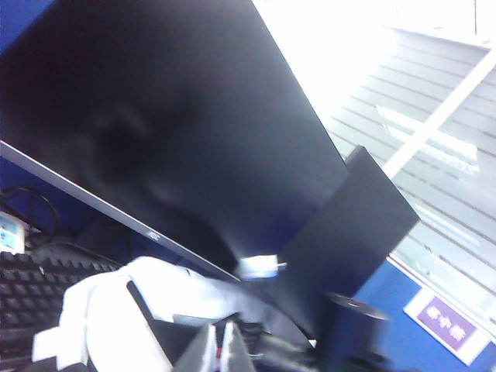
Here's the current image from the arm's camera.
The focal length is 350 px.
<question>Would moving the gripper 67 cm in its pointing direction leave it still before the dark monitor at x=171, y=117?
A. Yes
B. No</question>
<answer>B. No</answer>
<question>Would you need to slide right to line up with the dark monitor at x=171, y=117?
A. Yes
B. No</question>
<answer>B. No</answer>
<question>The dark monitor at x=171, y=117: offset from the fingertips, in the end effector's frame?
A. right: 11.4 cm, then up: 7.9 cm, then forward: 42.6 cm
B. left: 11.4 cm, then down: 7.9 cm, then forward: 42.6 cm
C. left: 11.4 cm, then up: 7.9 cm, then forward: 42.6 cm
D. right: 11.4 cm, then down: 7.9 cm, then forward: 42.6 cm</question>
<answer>B. left: 11.4 cm, then down: 7.9 cm, then forward: 42.6 cm</answer>
